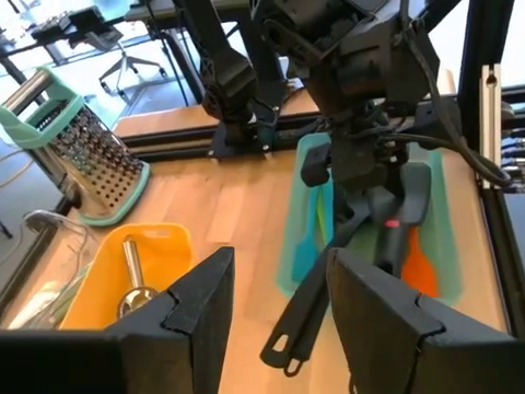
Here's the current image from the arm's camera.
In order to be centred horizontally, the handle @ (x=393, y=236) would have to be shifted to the left.
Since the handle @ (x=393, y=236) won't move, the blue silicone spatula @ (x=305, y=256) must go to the right in the image to meet it.
